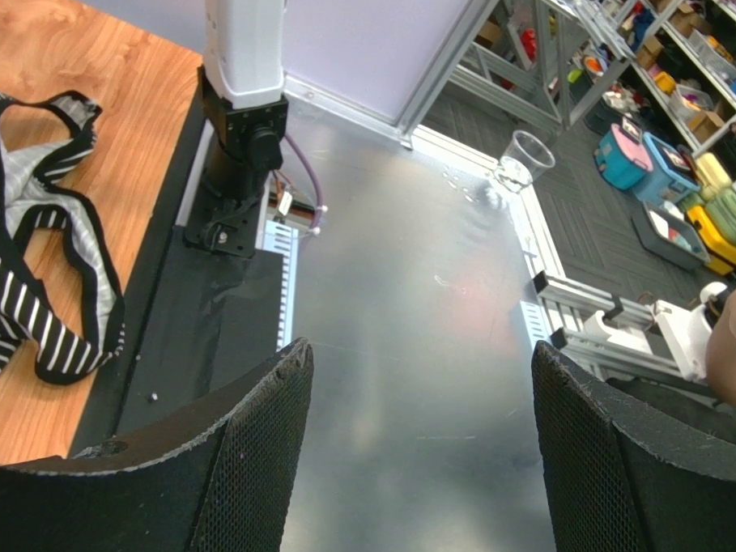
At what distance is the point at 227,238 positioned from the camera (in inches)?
22.22

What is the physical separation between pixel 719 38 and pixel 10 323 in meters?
5.249

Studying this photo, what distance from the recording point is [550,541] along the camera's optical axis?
0.519m

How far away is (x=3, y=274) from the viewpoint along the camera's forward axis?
15.47 inches

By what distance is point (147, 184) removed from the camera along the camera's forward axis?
0.582 m

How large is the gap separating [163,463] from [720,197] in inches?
166.90

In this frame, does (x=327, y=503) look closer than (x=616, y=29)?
Yes

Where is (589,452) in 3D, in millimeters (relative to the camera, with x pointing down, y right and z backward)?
(32, 40, -91)

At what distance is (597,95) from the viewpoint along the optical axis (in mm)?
2761

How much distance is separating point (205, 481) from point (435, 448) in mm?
484

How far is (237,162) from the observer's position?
0.553 m

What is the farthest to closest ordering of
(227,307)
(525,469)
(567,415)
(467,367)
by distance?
(467,367) > (525,469) > (227,307) > (567,415)

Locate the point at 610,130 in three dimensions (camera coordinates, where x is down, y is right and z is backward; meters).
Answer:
(-1.175, 1.955, -4.063)

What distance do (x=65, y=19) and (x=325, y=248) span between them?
430 millimetres

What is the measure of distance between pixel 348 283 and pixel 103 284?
0.252 metres

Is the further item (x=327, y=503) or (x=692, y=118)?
(x=692, y=118)

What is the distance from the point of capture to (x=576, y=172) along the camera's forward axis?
338.3 cm

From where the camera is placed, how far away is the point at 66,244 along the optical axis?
0.482m

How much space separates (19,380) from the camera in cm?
41.0

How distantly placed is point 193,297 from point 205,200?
0.404ft

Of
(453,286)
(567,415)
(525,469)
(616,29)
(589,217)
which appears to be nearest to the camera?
(567,415)

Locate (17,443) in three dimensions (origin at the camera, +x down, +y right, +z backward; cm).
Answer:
(11.5, -24.0, -38.4)

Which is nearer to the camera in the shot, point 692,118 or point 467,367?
point 467,367
